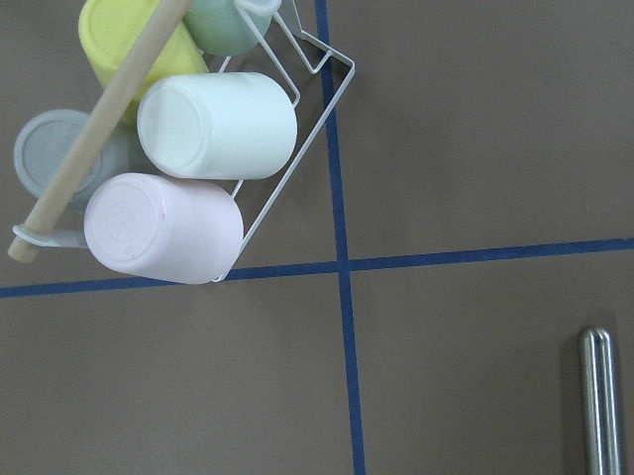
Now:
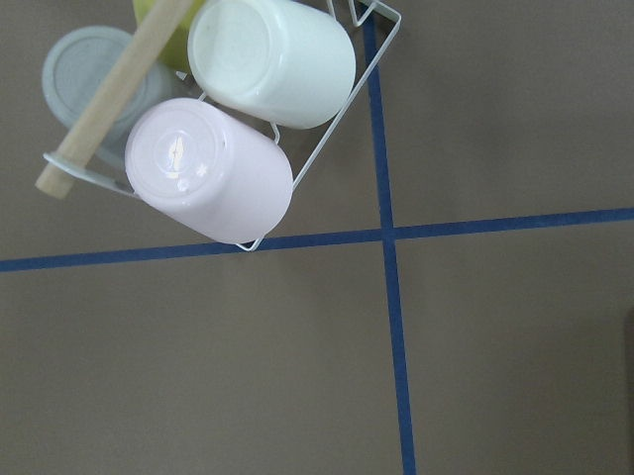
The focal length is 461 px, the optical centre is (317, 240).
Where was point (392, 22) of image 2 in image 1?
[348, 67]
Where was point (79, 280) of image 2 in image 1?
[68, 306]
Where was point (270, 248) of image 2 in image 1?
[237, 278]
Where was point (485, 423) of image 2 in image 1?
[431, 439]
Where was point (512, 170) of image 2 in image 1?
[458, 207]
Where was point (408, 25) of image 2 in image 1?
[362, 69]
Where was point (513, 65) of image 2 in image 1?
[460, 108]
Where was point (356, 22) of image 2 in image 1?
[312, 70]
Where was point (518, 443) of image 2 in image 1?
[461, 459]
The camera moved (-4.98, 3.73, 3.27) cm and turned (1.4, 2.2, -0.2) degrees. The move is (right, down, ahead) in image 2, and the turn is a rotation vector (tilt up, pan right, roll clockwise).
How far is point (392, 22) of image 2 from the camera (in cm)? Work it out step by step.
Same point in image 1: (348, 67)
Lens distortion: small
Corrected for the turn = (348, 67) rotated by (-1.4, -2.2, 0.2) degrees = (331, 80)
Disparity in x = 331 − 392 = -61 px
Pixels from centre = 331 − 317 = 14 px
Depth = (focal length × move right − pixels from centre × move ahead) ÷ disparity = (461 × (-4.98) − 14 × 3.27) ÷ (-61) = (-2295.78 − 45.78) ÷ (-61) = -2341.56 ÷ (-61) = 38.4 cm
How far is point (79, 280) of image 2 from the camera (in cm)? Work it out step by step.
Same point in image 1: (68, 306)
Lens distortion: small
Corrected for the turn = (68, 306) rotated by (-1.4, -2.2, 0.2) degrees = (43, 318)
Disparity in y = 318 − 280 = 38 px
Pixels from centre = 318 − 240 = 78 px
Depth = (focal length × move down − pixels from centre × move ahead) ÷ disparity = (461 × 3.73 − 78 × 3.27) ÷ 38 = (1719.53 − 255.06) ÷ 38 = 1464.47 ÷ 38 = 38.5 cm
